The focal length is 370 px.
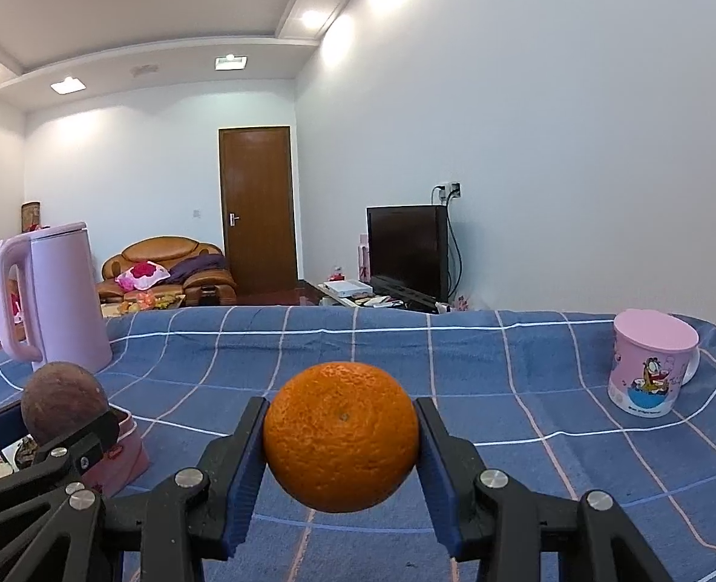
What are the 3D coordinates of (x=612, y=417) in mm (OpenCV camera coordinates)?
(251, 119, 286)

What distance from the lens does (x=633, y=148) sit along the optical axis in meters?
0.812

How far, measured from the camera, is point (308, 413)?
3.66 inches

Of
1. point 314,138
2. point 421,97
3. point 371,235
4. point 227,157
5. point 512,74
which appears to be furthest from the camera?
point 227,157

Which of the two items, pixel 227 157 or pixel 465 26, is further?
pixel 227 157

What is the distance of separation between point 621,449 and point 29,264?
0.683 metres

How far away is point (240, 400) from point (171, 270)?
3.398 meters

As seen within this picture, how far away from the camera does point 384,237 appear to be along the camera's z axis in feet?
6.874

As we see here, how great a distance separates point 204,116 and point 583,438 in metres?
4.674

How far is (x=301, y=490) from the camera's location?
86 mm

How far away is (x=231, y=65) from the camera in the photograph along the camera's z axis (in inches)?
138.21

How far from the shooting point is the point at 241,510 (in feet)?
0.229

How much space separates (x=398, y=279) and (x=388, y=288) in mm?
98

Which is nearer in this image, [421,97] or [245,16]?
[421,97]

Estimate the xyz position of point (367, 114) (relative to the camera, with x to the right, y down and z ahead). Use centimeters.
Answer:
(8.1, -125.4, 243.2)

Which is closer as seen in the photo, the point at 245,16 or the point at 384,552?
the point at 384,552

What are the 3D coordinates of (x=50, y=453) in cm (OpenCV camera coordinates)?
(-11.3, 5.9, 9.2)

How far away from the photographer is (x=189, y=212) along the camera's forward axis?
12.906 feet

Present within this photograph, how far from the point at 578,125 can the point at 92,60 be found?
4.002 m

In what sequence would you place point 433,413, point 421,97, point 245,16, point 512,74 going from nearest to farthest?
point 433,413 → point 512,74 → point 421,97 → point 245,16

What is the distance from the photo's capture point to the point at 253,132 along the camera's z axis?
412.1cm

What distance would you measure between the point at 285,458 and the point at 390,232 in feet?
6.496

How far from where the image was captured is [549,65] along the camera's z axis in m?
1.019
